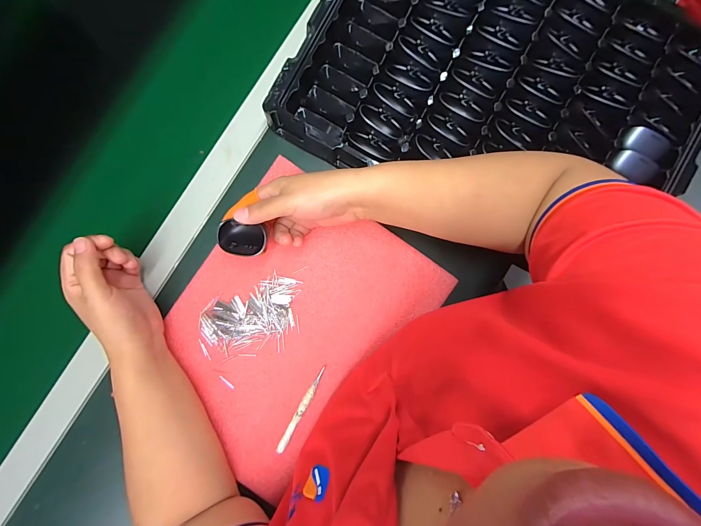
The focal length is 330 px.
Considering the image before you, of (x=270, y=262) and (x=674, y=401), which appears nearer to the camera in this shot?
(x=674, y=401)

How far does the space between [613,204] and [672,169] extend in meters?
0.254

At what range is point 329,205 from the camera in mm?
313

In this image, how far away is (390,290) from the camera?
397mm

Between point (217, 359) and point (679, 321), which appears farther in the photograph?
point (217, 359)

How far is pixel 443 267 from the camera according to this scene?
40.2cm

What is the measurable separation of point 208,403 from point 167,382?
0.196 ft

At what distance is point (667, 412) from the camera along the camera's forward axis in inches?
5.47

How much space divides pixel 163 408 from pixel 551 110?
54.4 cm

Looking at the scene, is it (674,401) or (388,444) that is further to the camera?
(388,444)

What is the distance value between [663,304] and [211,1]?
0.890 metres

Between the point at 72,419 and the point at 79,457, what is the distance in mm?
65

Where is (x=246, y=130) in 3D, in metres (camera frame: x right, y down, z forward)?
(-0.128, -0.163, 0.405)

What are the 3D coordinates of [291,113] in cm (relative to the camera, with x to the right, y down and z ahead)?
(-6.9, -17.5, 38.2)

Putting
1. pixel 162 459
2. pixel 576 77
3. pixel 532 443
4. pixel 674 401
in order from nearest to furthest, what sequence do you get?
1. pixel 674 401
2. pixel 532 443
3. pixel 162 459
4. pixel 576 77

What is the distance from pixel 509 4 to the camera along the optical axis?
39.0cm

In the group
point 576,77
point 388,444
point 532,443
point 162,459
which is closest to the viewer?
point 532,443

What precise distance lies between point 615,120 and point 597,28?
111 mm

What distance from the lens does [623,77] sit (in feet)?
1.286

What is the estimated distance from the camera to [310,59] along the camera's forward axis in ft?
1.212

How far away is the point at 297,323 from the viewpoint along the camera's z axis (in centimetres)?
39.2

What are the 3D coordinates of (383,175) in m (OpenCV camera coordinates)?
(0.031, -0.083, 0.312)

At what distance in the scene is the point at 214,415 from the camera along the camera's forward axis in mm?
385
